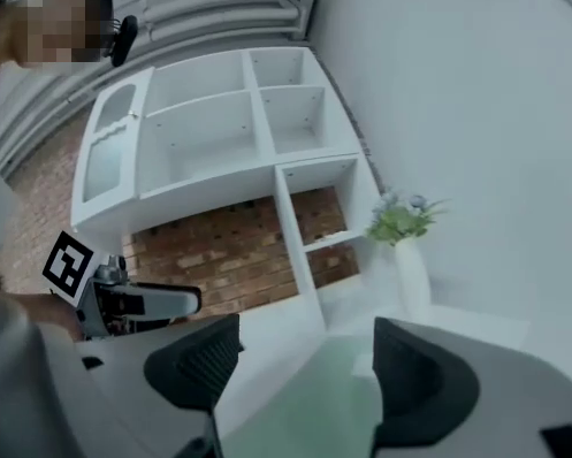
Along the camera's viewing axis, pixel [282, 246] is 74.8 cm out.
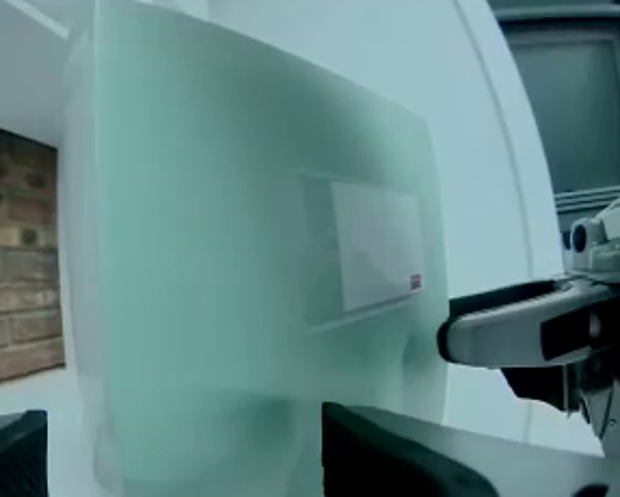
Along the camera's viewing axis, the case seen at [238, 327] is 8.2 cm out.
